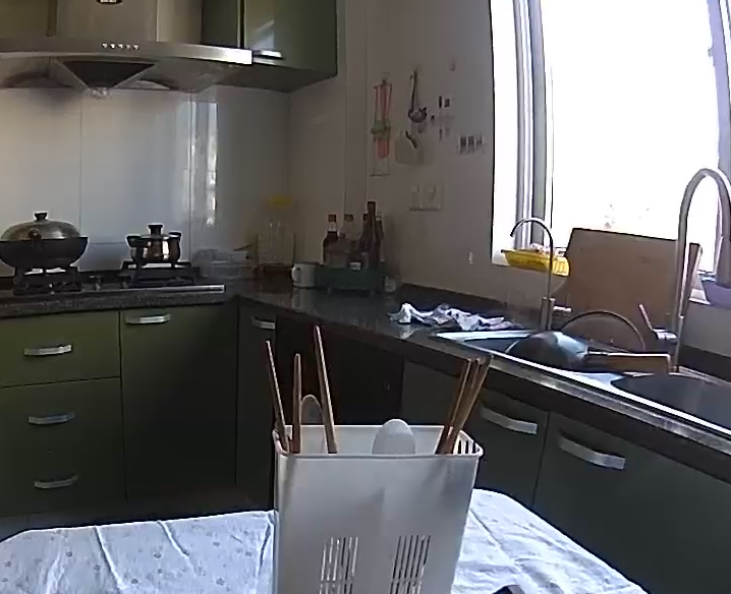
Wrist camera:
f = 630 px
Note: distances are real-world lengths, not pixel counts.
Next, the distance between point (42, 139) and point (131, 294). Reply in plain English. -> The distance of point (42, 139) from point (131, 294) is about 0.83 meters.
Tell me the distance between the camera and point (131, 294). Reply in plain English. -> From where the picture was taken, point (131, 294) is about 1.84 meters away.
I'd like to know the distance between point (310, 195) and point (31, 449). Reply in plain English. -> The segment joining point (310, 195) and point (31, 449) has a length of 1.48 meters.
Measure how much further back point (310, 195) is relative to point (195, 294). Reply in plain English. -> The depth of point (310, 195) minus the depth of point (195, 294) comes out to 0.61 meters.
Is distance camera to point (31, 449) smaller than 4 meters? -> yes
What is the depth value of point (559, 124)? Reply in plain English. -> The distance between the camera and point (559, 124) comes out to 1.78 meters.
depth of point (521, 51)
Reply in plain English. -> The range from the camera to point (521, 51) is 1.84 meters.
